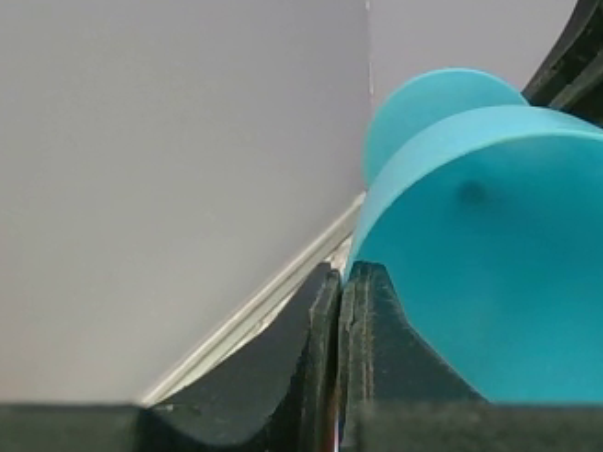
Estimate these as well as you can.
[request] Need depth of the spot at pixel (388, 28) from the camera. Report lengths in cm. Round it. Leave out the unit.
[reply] 88
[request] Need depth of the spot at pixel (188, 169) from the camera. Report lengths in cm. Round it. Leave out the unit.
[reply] 75
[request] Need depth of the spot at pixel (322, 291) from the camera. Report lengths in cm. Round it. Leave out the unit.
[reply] 12
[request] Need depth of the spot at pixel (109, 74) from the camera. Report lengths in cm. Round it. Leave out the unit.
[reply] 63
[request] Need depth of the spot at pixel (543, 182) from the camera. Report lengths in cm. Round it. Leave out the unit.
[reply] 17
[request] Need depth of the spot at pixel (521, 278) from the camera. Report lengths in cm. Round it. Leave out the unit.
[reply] 18
